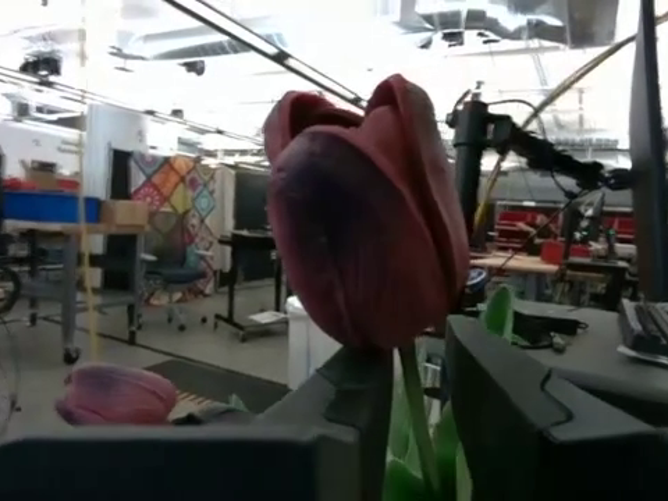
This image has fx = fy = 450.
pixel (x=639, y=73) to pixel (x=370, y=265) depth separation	0.5 metres
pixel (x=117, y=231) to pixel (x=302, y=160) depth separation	3.5 metres
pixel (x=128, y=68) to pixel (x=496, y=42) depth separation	1.2 metres
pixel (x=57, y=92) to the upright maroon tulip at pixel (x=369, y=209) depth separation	5.0 metres
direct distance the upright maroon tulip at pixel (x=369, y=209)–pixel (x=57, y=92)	6.1 metres
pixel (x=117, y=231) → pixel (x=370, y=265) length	3.9 metres
